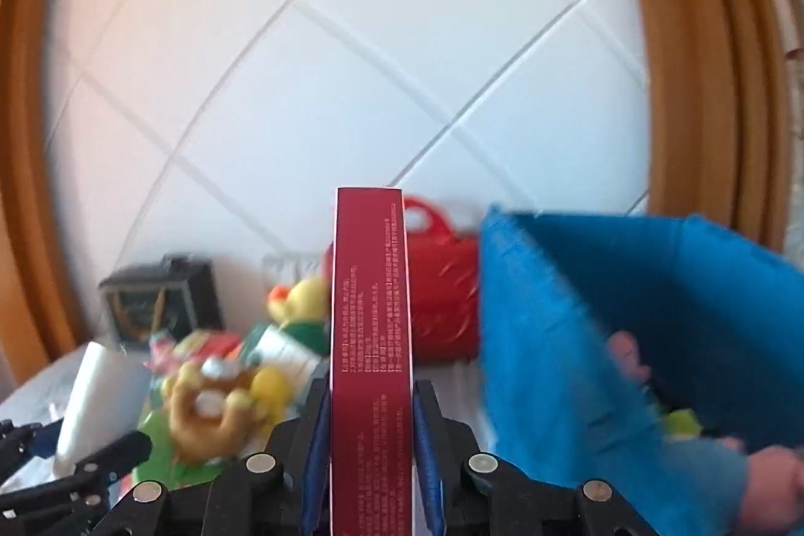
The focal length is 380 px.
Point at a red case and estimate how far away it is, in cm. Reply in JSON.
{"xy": [371, 302], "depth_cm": 12.3}
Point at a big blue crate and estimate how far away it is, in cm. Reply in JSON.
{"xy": [573, 408], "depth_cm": 17.2}
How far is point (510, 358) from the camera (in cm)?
32.6
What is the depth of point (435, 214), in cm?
62.1
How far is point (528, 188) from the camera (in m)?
0.702
